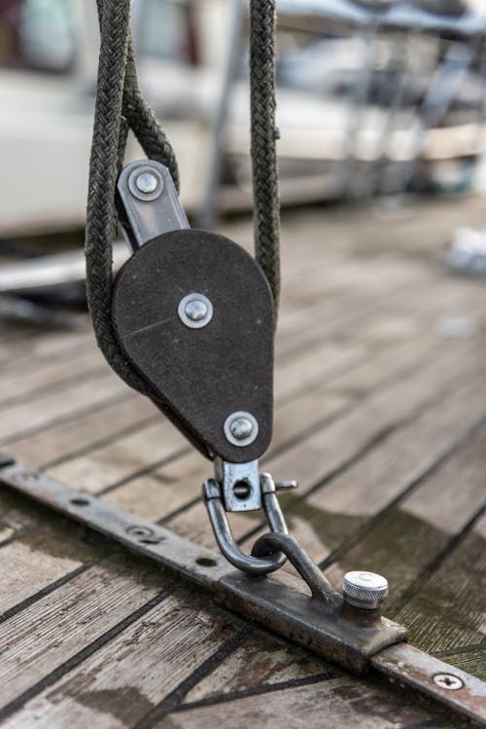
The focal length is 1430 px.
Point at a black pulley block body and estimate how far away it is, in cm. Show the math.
Location: (201, 338)
Endpoints: (164, 233), (244, 460)
Size in pixels = sqrt((244 - 164)**2 + (460 - 233)**2) = 241 px
Actual size ~ 8.8 cm
Depth = focal length * actual size / size in pixels = 1430 * 8.8 / 241 = 52.2 cm
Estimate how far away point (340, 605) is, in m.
0.51
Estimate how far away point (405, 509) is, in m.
0.67
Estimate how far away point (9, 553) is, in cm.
56.5
